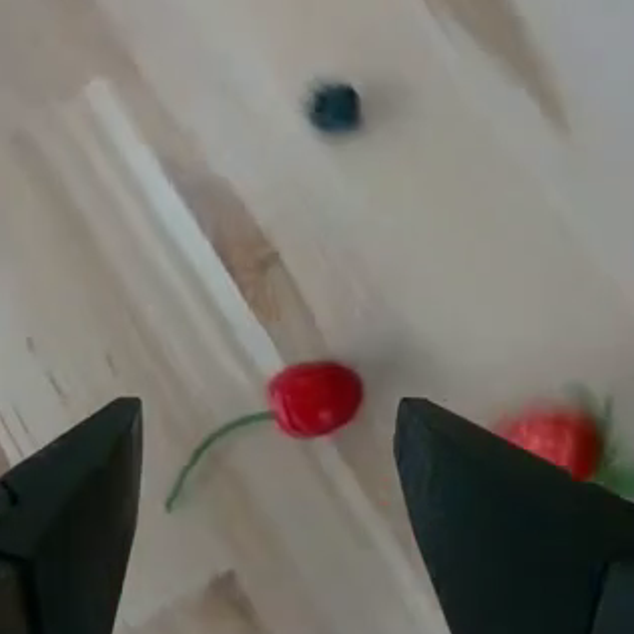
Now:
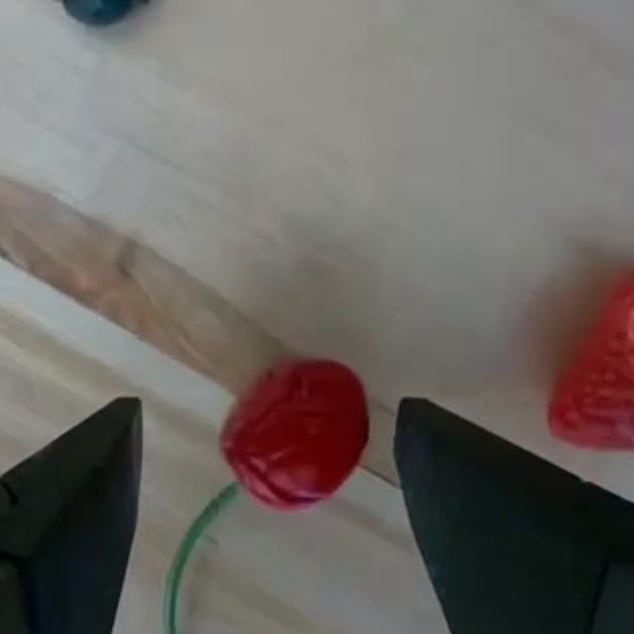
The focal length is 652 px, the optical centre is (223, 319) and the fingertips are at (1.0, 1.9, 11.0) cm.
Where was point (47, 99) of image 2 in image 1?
[272, 155]
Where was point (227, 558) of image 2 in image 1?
[236, 459]
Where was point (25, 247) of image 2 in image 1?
[214, 226]
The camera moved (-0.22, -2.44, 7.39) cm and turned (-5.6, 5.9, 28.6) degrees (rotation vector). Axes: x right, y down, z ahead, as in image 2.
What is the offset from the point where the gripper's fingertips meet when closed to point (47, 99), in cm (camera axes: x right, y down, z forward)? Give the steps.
In image 1: (272, 155)
Lens distortion: small
With the camera's turn undone = (272, 155) rotated by (5.6, -5.9, -28.6) degrees = (105, 100)
Shift in x = 105 - 47 = 58 px
Pixels from centre = 105 - 223 = -118 px
Depth = (focal length * move right - pixels from centre * move ahead) / shift = (652 * (-0.22) - (-118) * 7.39) / 58 = (-143.44 - (-872.02)) / 58 = 728.58 / 58 = 12.6 cm
Right of the camera = (x - centre x) * depth / focal length = (47 - 223) * 12.6 / 652 = -3.4 cm
Down from the camera = (y - centre y) * depth / focal length = (99 - 319) * 12.6 / 652 = -4.3 cm
From the fingertips = (right, down, depth) - fingertips = (-3.4, -4.3, 12.6) - (1.0, 1.9, 11.0) = (-4.4, -6.2, 1.6) cm
If I closed now, would that point be between the fingertips? no
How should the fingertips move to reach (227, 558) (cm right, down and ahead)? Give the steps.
In image 1: (236, 459)
Lens distortion: small
With the camera's turn undone = (236, 459) rotated by (5.6, -5.9, -28.6) degrees = (221, 389)
Shift in y = 389 - 558 = -169 px
Pixels from centre = 389 - 319 = 70 px
Depth = (focal length * move down - pixels from centre * move ahead) / shift = (652 * (-2.44) - 70 * 7.39) / (-169) = (-1590.88 - 517.3) / (-169) = -2108.18 / (-169) = 12.5 cm
Right of the camera = (x - centre x) * depth / focal length = (227 - 223) * 12.5 / 652 = 0.1 cm
Down from the camera = (y - centre y) * depth / focal length = (558 - 319) * 12.5 / 652 = 4.6 cm
From the fingertips = (right, down, depth) - fingertips = (0.1, 4.6, 12.5) - (1.0, 1.9, 11.0) = (-0.9, 2.7, 1.5) cm
If I closed now, would that point be between the fingertips? no
